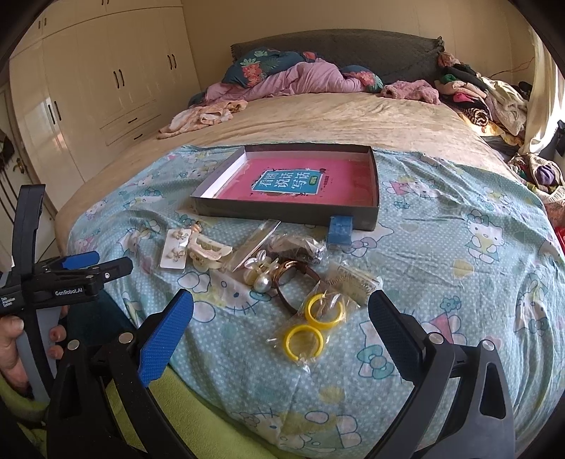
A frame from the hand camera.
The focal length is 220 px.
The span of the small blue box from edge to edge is 2.9 cm.
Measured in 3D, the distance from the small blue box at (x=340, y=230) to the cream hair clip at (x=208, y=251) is 17.1 cm.
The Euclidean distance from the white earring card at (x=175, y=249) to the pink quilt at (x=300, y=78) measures 149.5 cm.
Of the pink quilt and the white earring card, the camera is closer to the white earring card.
